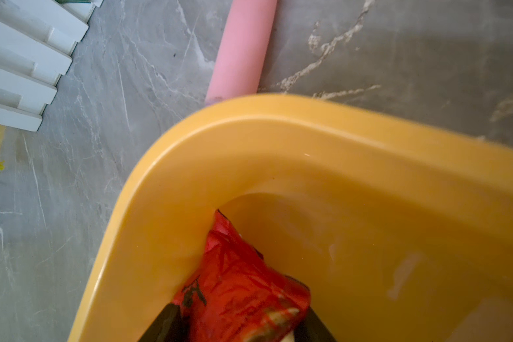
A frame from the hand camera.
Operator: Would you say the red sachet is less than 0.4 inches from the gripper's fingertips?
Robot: No
